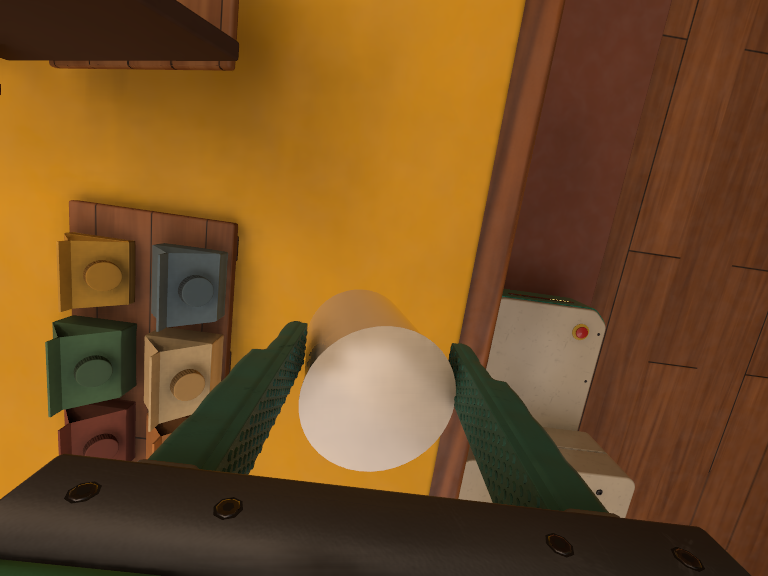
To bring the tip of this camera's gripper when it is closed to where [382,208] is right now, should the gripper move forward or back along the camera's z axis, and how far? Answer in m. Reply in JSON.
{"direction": "forward", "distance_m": 0.216}

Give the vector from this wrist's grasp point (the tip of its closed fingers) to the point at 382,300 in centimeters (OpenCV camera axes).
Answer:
(0.3, -2.8, 2.5)

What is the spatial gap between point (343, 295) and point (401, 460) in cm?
10.4

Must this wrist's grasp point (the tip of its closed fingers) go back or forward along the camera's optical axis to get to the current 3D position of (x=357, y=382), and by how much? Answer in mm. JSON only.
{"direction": "back", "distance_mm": 36}

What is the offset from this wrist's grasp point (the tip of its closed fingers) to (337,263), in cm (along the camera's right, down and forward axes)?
(-5.1, -6.5, 22.8)

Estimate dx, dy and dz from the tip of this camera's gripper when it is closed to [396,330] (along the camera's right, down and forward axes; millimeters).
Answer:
(9, -17, -38)

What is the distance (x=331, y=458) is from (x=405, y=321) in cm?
7.7

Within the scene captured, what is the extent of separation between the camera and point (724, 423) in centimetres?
134.2

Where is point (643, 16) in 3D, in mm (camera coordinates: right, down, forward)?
(750, -784, 1057)

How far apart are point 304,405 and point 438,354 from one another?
0.218ft

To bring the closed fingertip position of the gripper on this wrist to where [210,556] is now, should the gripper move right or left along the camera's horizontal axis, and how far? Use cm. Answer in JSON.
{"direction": "left", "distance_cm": 2.2}

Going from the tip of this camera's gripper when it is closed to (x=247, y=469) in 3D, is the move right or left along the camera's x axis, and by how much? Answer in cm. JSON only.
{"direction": "left", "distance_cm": 3.9}

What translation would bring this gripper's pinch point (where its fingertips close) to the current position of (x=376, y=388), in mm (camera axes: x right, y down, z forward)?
(0, 11, -33)

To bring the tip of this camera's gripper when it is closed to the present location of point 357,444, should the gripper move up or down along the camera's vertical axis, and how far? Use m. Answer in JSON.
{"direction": "down", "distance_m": 0.039}

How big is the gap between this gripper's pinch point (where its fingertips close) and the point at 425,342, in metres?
0.04

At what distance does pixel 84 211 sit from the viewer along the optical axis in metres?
0.40

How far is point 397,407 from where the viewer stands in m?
0.18

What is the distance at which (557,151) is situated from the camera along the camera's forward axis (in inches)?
44.46

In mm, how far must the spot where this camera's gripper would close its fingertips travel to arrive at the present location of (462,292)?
260

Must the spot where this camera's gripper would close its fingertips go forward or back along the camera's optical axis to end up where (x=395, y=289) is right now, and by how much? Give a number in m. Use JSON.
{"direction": "forward", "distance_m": 0.236}
